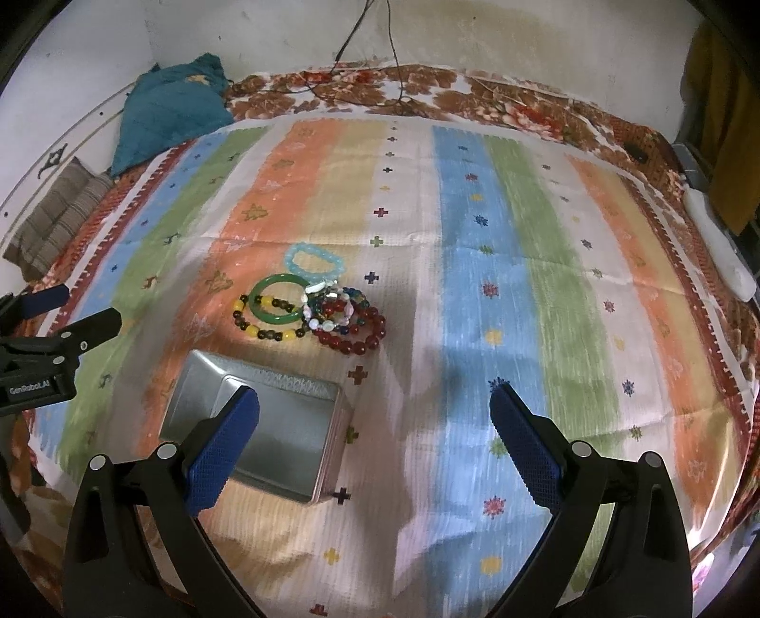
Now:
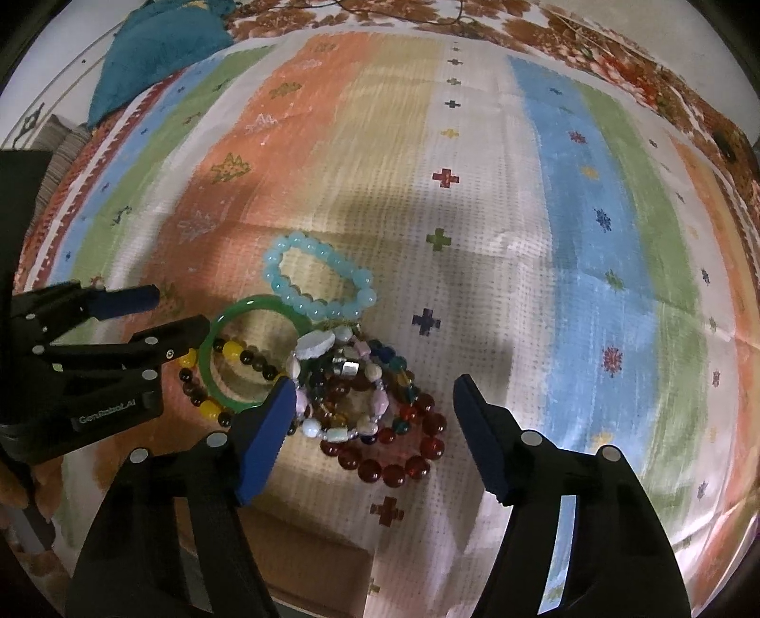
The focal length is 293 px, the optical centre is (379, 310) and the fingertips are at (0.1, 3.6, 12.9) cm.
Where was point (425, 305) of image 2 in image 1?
[370, 270]
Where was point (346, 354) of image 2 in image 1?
[331, 289]
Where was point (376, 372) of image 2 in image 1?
[346, 297]
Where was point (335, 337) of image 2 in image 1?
[324, 283]
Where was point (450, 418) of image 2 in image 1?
[387, 318]
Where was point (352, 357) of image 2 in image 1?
[334, 291]
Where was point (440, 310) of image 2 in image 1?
[378, 272]
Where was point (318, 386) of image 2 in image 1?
[317, 305]
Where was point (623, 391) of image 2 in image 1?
[503, 305]
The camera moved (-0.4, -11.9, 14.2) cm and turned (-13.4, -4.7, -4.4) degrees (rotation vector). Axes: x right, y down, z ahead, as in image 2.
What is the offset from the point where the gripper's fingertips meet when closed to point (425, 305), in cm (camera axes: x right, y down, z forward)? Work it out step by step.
In image 1: (370, 270)
Lens distortion: small
With the camera's turn undone = (370, 270) rotated by (13.4, 4.7, 4.4) degrees = (400, 197)
Shift in y = 197 - 305 = -108 px
Pixels from centre = 197 - 310 = -113 px
Depth = (focal length * move down - pixels from centre * move ahead) / shift = (293 * (-11.9) - (-113) * 14.2) / (-108) = (-3486.7 - (-1604.6)) / (-108) = -1882.1 / (-108) = 17.4 cm
Right of the camera = (x - centre x) * depth / focal length = (425 - 379) * 17.4 / 293 = 2.7 cm
Down from the camera = (y - centre y) * depth / focal length = (305 - 310) * 17.4 / 293 = -0.3 cm
Offset = (right, down, depth) - fingertips = (2.7, -0.3, 17.4) - (0.1, 3.6, 12.9) = (2.6, -3.9, 4.5) cm
Between the fingers? no
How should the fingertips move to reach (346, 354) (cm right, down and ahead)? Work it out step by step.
In image 1: (331, 289)
Lens distortion: small
With the camera's turn undone = (331, 289) rotated by (13.4, 4.7, 4.4) degrees = (358, 215)
Shift in y = 215 - 354 = -139 px
Pixels from centre = 215 - 310 = -95 px
Depth = (focal length * move down - pixels from centre * move ahead) / shift = (293 * (-11.9) - (-95) * 14.2) / (-139) = (-3486.7 - (-1349)) / (-139) = -2137.7 / (-139) = 15.4 cm
Right of the camera = (x - centre x) * depth / focal length = (346 - 379) * 15.4 / 293 = -1.7 cm
Down from the camera = (y - centre y) * depth / focal length = (354 - 310) * 15.4 / 293 = 2.3 cm
Offset = (right, down, depth) - fingertips = (-1.7, 2.3, 15.4) - (0.1, 3.6, 12.9) = (-1.8, -1.3, 2.5) cm
Between the fingers? no
